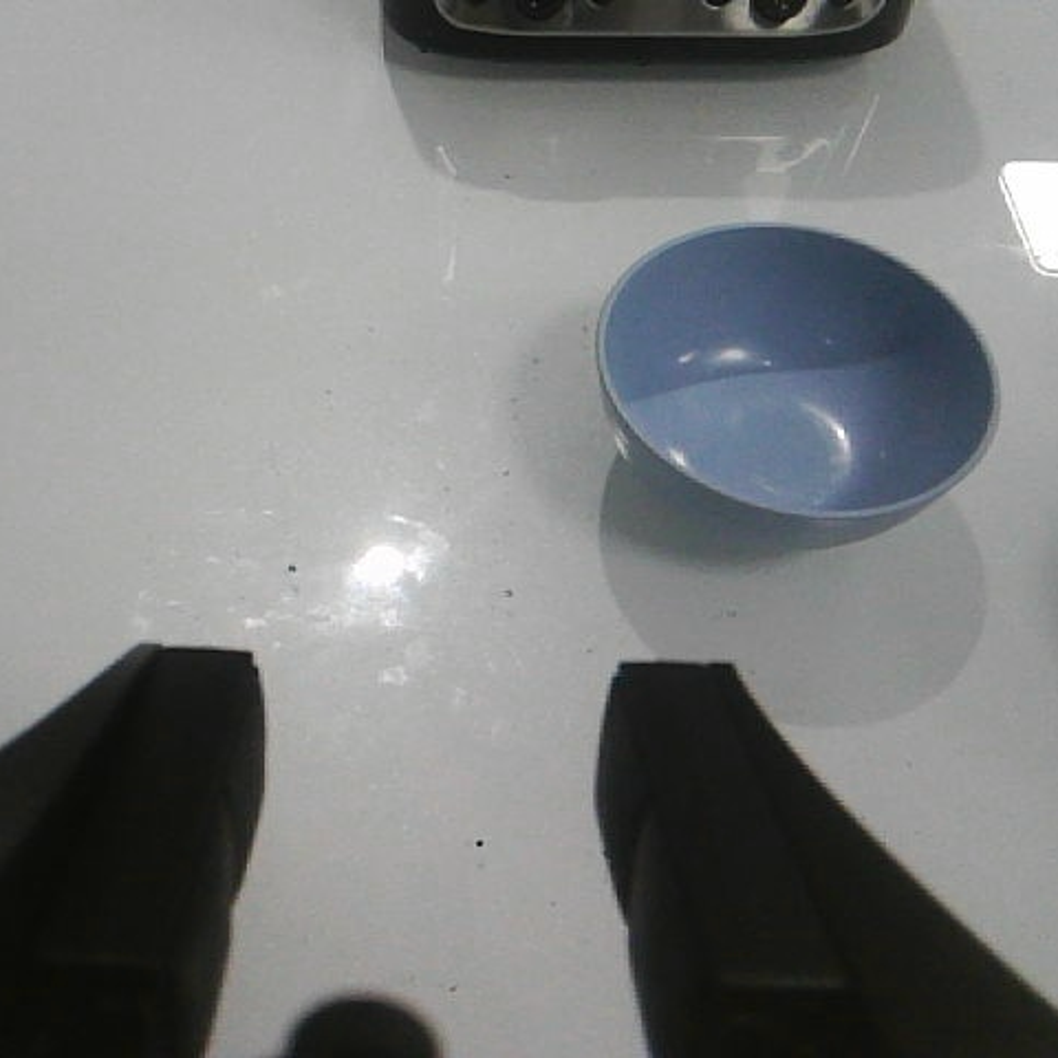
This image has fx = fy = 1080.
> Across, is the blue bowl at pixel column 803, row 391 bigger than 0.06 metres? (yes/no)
yes
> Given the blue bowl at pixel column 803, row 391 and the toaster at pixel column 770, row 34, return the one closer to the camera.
the blue bowl
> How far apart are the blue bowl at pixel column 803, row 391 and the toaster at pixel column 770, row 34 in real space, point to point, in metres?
approximately 0.207 metres
